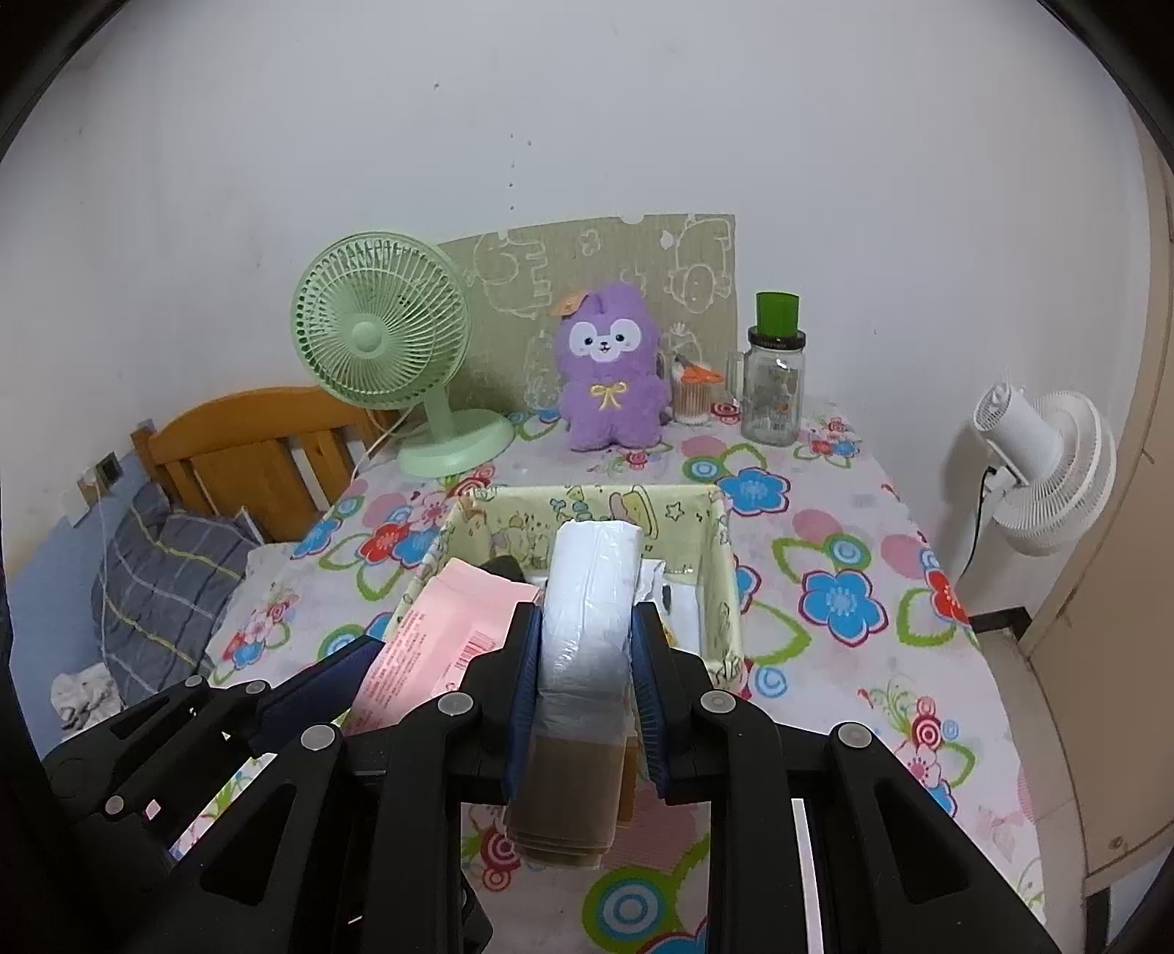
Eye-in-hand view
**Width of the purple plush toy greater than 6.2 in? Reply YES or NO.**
NO

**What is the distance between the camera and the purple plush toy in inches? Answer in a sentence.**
The camera is 21.0 in from the purple plush toy.

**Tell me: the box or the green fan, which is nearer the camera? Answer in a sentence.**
Pretty sure it's the box.

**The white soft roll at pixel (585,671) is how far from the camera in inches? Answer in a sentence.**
It's about 4.2 in away.

